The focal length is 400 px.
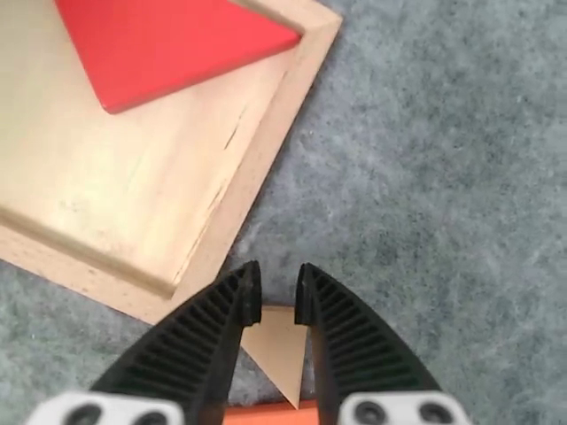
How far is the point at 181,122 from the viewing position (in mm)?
140

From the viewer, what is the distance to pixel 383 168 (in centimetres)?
15.1

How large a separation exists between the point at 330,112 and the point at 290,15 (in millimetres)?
35

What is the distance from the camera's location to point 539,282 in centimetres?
16.0

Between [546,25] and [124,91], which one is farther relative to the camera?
[546,25]

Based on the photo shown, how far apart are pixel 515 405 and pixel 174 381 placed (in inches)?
5.64

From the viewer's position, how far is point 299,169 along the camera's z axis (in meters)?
0.146

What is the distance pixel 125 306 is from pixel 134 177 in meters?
0.044

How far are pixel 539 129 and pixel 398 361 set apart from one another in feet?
0.401

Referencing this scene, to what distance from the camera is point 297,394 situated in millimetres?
144

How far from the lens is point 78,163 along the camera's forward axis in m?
0.136

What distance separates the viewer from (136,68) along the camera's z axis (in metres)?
0.130

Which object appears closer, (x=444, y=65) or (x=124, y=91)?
(x=124, y=91)

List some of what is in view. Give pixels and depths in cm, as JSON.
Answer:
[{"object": "wooden tray", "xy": [134, 196], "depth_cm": 13.9}, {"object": "red triangle", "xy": [160, 45], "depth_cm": 13.1}, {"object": "tan triangle", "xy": [277, 340], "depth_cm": 14.1}]

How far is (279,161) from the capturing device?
145 millimetres

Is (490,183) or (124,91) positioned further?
(490,183)

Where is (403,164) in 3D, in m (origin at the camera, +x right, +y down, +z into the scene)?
(0.043, -0.019, 0.152)

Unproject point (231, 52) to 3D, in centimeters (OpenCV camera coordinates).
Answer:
(-2.0, -5.4, 13.4)
